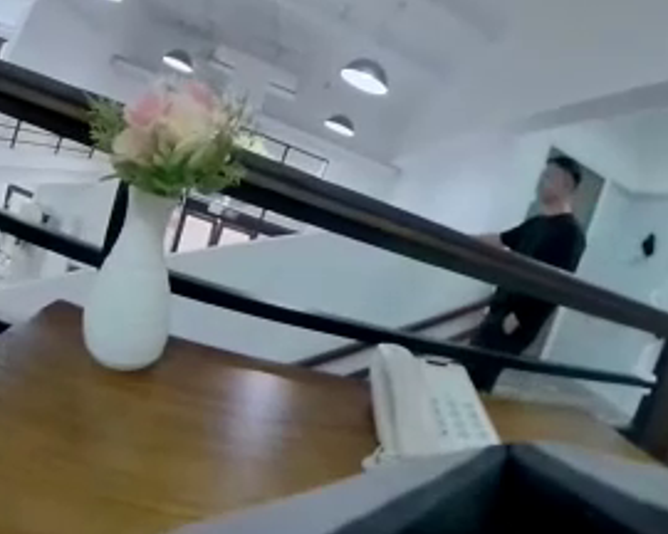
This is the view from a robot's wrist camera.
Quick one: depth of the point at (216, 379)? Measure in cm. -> 59.1 cm
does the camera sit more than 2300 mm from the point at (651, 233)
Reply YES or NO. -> YES
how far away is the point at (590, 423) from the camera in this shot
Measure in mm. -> 686 mm
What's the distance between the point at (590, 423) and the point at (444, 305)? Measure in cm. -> 189.4 cm
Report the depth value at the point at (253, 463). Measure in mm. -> 427 mm
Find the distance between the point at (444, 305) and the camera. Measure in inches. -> 101.1 in
